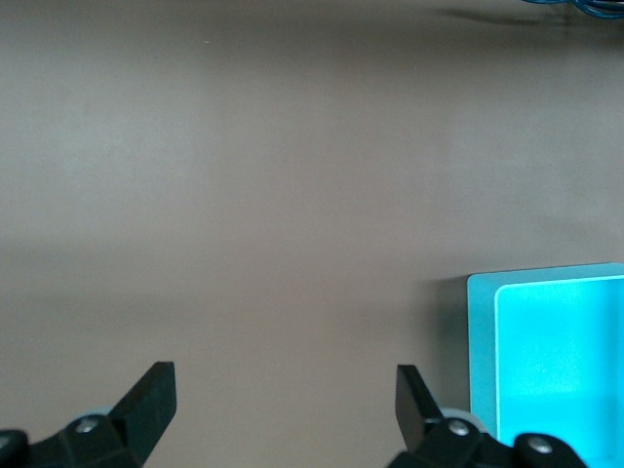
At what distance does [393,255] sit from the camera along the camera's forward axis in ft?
1.730

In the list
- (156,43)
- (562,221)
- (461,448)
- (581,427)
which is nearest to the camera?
(461,448)

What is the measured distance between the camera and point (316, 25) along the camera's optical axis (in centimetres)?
48.9

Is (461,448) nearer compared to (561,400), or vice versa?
(461,448)

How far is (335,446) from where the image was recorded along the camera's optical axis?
1.835 ft

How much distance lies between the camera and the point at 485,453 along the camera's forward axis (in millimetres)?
99

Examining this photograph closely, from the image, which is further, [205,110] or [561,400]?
[561,400]

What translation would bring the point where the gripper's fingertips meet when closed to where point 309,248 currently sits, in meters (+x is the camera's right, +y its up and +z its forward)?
(0.004, 0.042, 0.360)

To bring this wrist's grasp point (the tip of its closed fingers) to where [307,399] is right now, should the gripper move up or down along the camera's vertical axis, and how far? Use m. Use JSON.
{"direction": "down", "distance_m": 0.179}

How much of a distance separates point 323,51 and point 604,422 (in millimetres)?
682

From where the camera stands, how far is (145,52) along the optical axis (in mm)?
487

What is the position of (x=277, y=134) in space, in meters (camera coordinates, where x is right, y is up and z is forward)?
(-0.049, 0.136, 0.504)

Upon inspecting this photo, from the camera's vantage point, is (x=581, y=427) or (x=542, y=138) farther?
(x=581, y=427)

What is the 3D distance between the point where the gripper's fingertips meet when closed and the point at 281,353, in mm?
393

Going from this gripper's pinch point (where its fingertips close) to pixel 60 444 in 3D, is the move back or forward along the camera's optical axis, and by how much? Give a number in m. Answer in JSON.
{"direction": "back", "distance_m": 0.064}

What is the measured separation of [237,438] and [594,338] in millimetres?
546

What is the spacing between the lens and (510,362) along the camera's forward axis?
1.804ft

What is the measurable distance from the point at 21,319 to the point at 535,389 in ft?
2.459

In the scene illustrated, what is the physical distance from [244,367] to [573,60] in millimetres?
618

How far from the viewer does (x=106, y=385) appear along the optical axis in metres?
0.540

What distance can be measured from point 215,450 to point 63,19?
0.627 m

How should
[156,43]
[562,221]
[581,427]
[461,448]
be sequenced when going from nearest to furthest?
[461,448]
[156,43]
[562,221]
[581,427]

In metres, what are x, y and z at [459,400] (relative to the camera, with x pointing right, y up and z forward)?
(0.216, -0.245, 0.556)

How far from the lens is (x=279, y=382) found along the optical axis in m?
0.545

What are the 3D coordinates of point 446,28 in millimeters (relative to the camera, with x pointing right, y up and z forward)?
(173, 273, 493)

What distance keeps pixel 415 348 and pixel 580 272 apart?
0.239 meters

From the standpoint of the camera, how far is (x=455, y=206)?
20.53 inches
